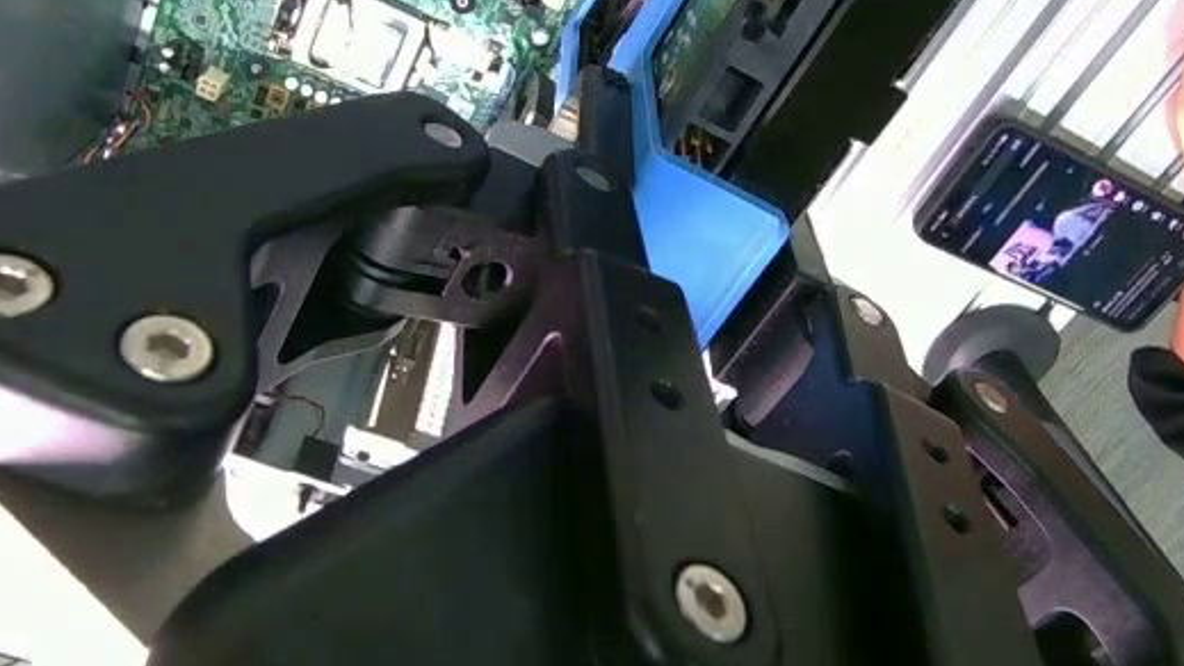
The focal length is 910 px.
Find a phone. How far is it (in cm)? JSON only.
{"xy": [1023, 206], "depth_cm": 47.6}
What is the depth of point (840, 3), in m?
0.121
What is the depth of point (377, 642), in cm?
5.9
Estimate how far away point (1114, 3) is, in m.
0.436
